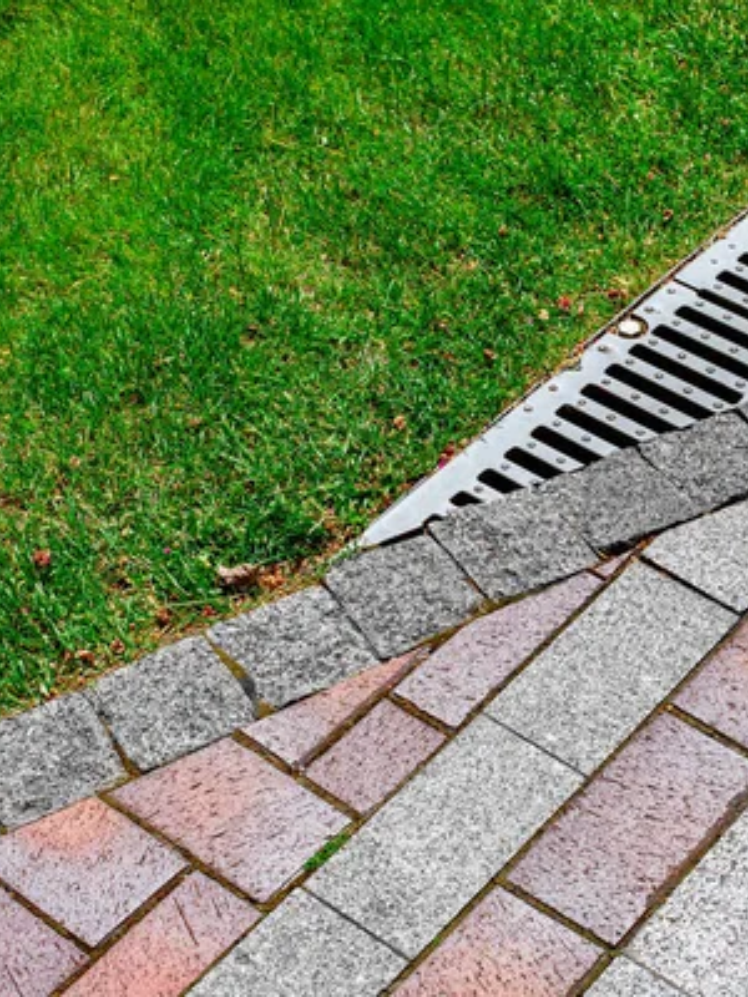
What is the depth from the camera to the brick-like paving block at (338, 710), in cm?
345.5
